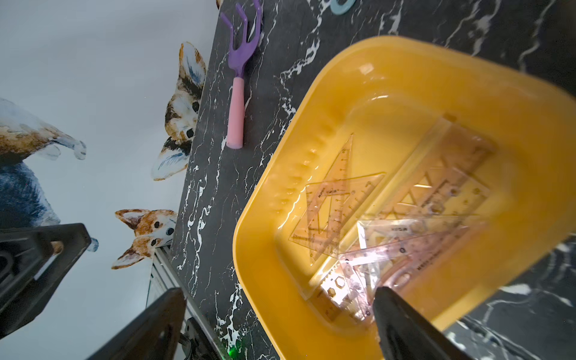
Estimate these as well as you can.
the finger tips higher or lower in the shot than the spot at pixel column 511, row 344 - Higher
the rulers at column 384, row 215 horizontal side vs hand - Right
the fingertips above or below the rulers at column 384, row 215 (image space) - Below
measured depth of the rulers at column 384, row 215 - 19.3 centimetres
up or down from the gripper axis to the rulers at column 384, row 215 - Down
